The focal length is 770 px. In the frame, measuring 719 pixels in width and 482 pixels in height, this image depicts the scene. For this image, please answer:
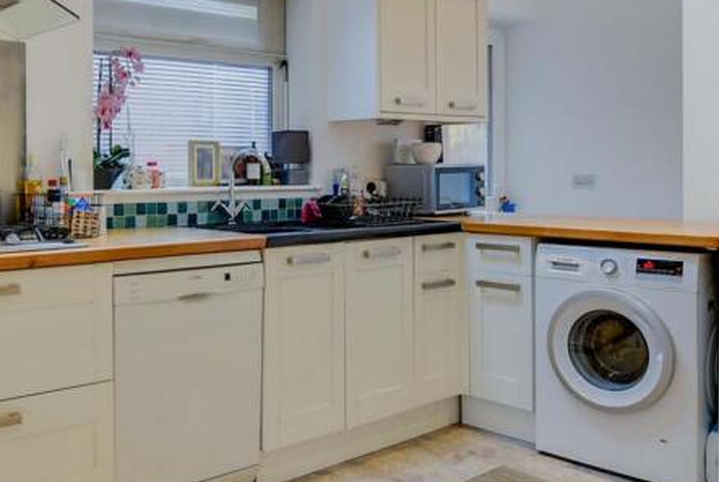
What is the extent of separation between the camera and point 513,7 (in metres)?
5.07

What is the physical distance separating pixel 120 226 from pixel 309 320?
853 mm

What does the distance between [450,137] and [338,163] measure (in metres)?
0.90

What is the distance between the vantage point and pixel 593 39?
5022 mm

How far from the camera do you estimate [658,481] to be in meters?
3.28

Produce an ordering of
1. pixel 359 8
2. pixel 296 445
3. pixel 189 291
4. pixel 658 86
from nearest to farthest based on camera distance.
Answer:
pixel 189 291, pixel 296 445, pixel 359 8, pixel 658 86

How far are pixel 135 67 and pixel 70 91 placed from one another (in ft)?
1.40

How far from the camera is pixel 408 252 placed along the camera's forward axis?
3.44m

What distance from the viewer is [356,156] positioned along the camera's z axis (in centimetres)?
408

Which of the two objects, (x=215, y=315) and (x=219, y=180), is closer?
(x=215, y=315)

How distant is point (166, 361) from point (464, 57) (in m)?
2.43

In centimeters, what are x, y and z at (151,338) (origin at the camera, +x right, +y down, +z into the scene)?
(-69, 32, 248)

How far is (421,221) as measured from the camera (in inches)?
146

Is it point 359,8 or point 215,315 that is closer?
point 215,315

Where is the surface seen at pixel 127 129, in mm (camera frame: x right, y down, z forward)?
(-1015, -488, 3213)

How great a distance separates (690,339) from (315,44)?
2.01m

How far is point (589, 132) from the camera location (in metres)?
5.07

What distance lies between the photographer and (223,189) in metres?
3.44

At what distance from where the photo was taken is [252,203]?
11.7 feet

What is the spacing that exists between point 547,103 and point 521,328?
6.86 ft

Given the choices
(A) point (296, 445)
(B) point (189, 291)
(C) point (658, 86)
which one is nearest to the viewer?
(B) point (189, 291)

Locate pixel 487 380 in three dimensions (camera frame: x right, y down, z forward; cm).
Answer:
(53, 61, 372)

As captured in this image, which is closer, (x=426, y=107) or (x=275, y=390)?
(x=275, y=390)
